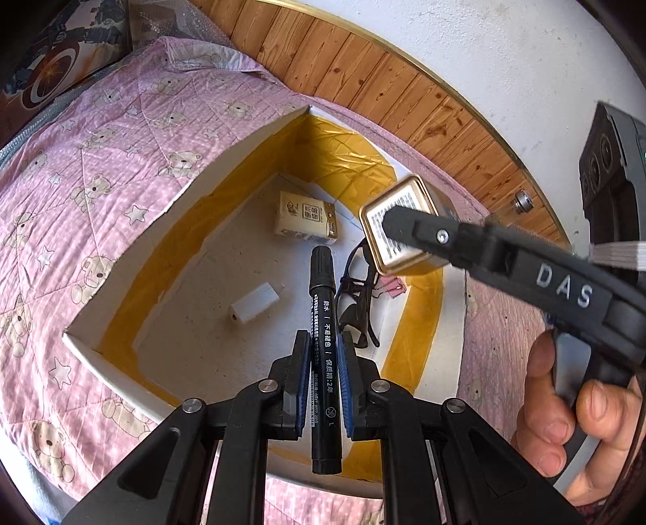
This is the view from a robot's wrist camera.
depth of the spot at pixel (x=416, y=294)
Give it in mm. 272mm
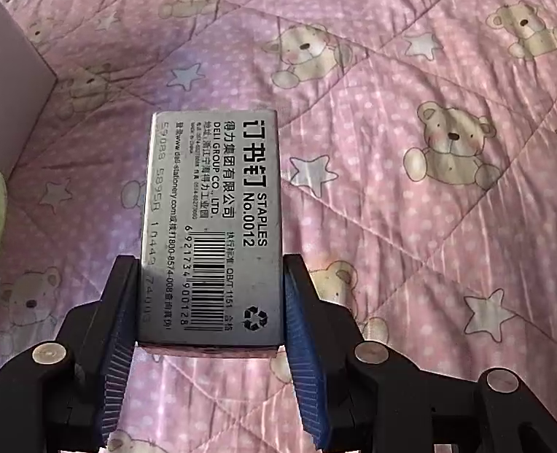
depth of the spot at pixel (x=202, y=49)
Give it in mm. 320mm
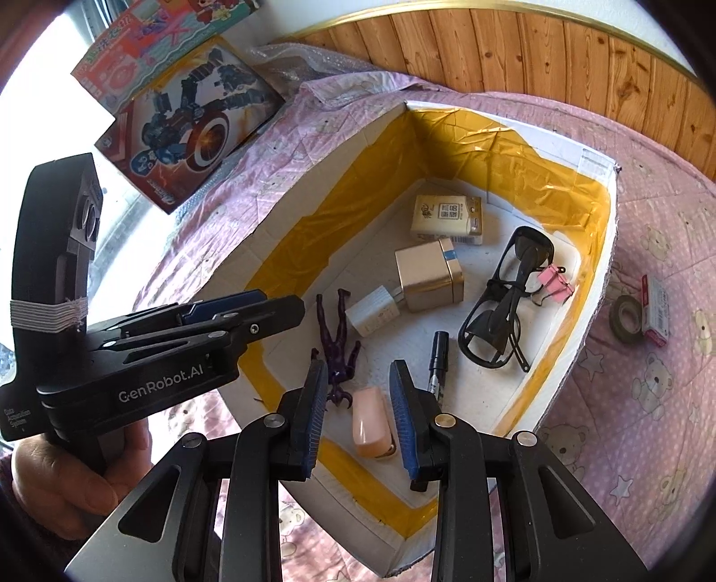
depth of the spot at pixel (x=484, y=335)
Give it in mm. 199mm
